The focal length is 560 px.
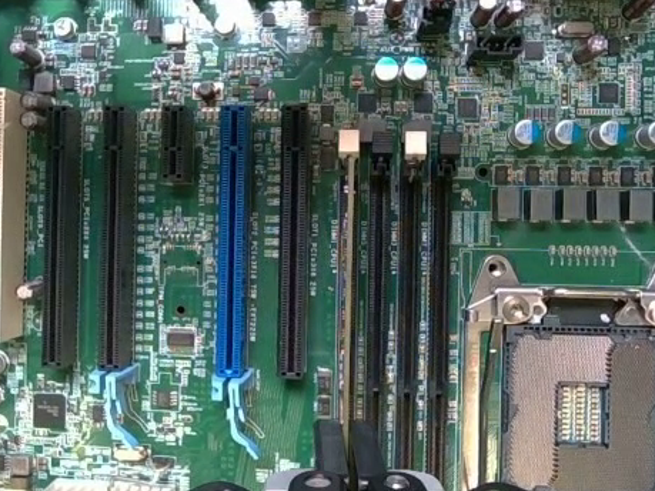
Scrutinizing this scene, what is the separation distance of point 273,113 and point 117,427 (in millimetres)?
117

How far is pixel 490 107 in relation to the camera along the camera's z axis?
191 millimetres

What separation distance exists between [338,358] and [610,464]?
0.312ft

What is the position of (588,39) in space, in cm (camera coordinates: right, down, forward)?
(8.3, -6.6, 18.0)

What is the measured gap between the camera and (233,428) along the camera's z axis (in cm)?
18.1

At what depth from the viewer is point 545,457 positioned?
19.1 cm

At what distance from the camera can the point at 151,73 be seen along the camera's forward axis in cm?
19.4

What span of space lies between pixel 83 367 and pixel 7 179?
0.071 metres

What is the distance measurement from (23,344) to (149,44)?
0.383 feet

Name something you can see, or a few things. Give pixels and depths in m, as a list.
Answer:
- CPU socket (580, 408): 0.191 m

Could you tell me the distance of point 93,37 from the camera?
194 mm

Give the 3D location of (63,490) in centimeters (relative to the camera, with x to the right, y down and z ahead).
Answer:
(-9.1, 8.4, 19.1)

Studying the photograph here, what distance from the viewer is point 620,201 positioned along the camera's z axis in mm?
186

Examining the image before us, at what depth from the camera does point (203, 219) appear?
195 mm

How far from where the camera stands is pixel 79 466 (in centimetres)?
19.8
